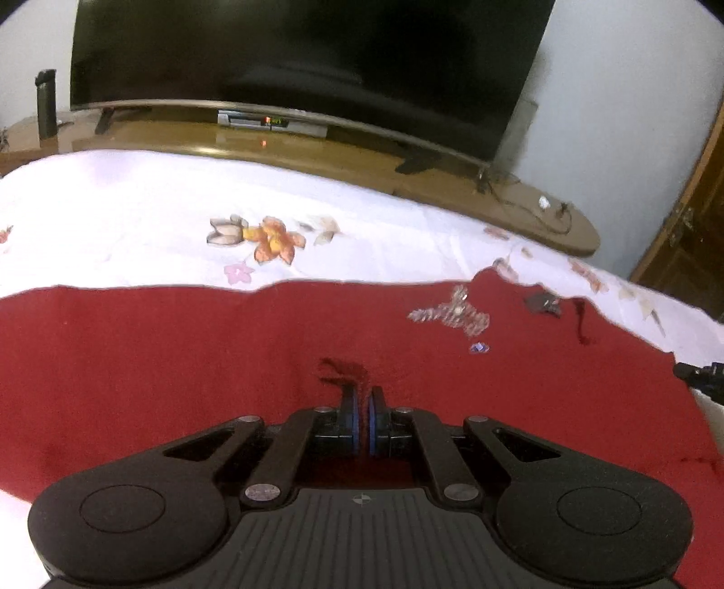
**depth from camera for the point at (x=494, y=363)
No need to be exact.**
0.21 m

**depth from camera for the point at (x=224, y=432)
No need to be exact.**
0.09 m

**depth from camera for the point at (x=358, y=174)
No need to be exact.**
0.63 m

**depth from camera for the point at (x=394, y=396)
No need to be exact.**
0.17 m

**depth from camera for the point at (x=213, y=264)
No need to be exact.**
0.21 m

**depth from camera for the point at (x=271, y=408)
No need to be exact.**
0.14 m

